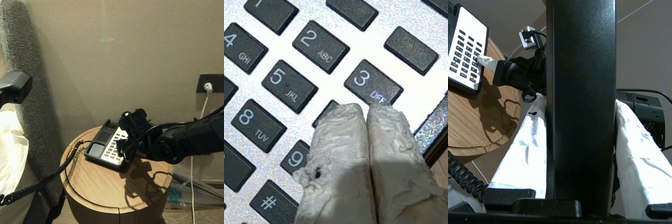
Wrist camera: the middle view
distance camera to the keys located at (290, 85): 5 in
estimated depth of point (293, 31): 5 in
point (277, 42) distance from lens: 5 in
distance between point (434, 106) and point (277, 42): 2 in
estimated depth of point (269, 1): 5 in
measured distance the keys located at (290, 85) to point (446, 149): 3 in
